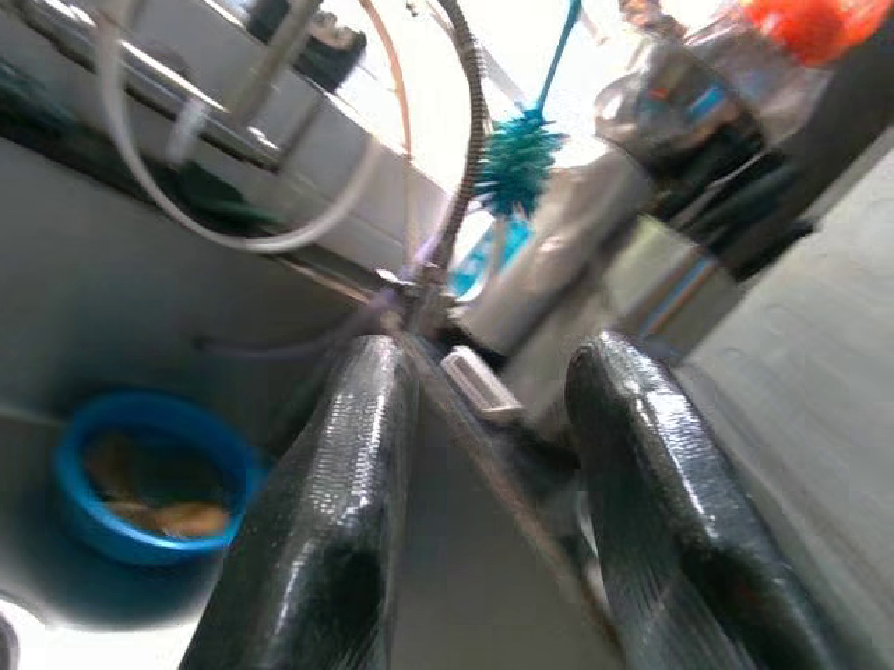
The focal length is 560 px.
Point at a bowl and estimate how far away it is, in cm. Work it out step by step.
Position in the image: (134, 412)
Edges: (113, 557), (190, 403)
Size in pixels = √((190 − 113)² + (557 − 403)²) = 172 px
Real size ≈ 14.8 cm
Depth = focal length × real size / size in pixels = 560 × 14.8 / 172 = 48.2 cm
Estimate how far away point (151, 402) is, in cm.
49.7
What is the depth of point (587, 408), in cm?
9.0
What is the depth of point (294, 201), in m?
0.510
